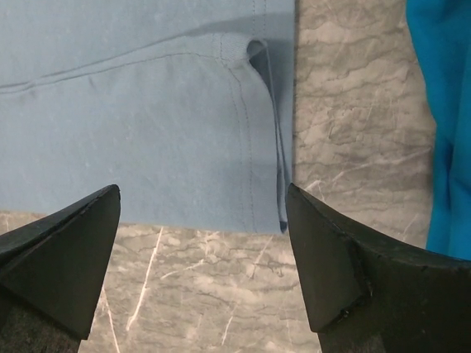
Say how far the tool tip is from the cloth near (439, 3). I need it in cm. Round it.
The cloth near (439, 3) sits 13 cm from the gripper's fingertips.
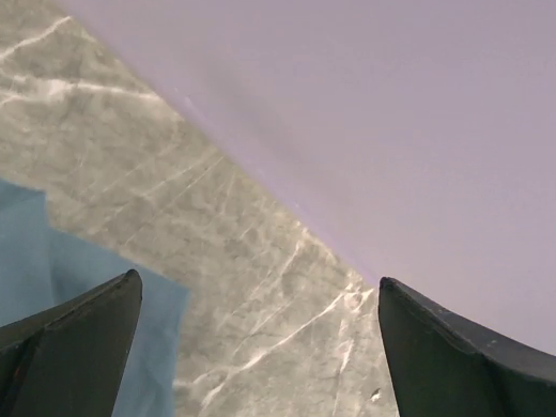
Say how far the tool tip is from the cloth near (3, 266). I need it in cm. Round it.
The cloth near (3, 266) sits 15 cm from the gripper's fingertips.
